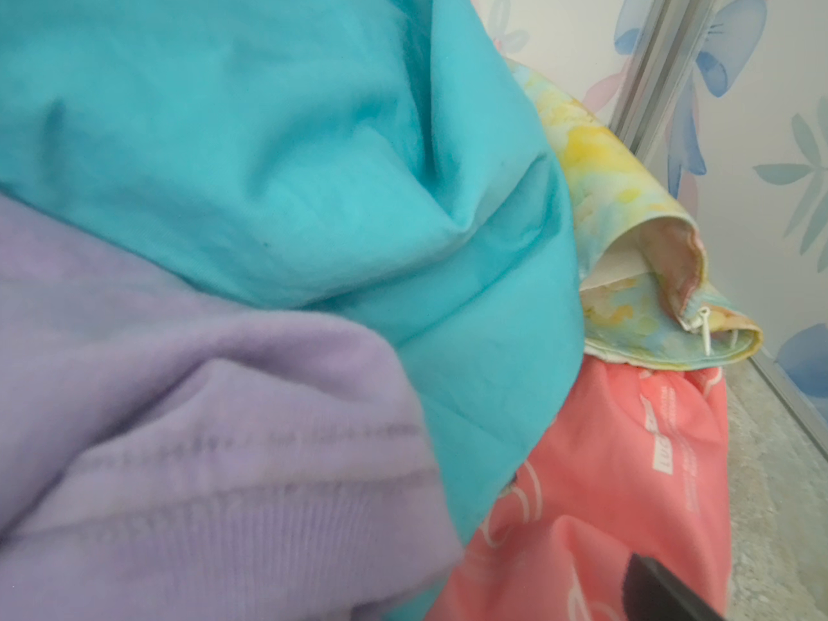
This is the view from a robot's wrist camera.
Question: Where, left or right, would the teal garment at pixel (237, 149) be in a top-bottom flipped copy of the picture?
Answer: left

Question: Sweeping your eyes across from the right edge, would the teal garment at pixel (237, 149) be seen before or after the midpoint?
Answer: after

